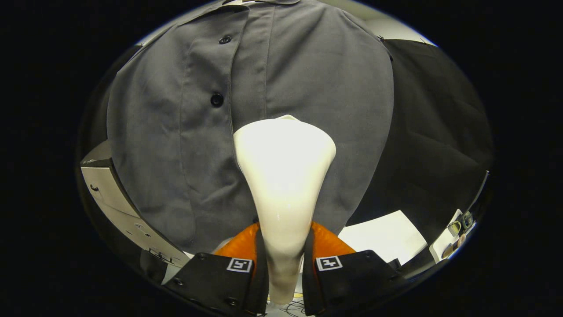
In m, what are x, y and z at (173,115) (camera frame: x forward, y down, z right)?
(0.112, -0.061, -0.121)

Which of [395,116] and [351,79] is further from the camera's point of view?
[395,116]

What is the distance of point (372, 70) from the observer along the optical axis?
0.107 meters

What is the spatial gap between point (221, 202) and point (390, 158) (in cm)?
101.5

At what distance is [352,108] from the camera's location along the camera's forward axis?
127mm

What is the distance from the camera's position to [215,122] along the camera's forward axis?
0.123m

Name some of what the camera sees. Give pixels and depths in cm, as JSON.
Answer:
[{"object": "garment steamer", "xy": [283, 185], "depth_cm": 11.2}, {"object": "grey shirt", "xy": [264, 110], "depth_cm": 12.9}]

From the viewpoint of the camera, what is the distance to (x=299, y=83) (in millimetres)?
122

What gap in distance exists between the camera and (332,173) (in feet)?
0.512

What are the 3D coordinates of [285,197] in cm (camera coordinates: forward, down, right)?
(11.0, 3.0, 0.0)

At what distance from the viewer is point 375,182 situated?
0.882 metres

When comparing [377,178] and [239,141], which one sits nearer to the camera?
[239,141]

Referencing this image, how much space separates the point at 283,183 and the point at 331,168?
0.224 feet

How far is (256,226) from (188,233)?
0.135 metres

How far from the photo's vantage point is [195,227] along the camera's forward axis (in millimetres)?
155

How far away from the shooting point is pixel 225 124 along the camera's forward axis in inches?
4.93

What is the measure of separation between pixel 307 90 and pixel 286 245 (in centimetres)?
16.1

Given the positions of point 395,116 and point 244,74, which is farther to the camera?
point 395,116
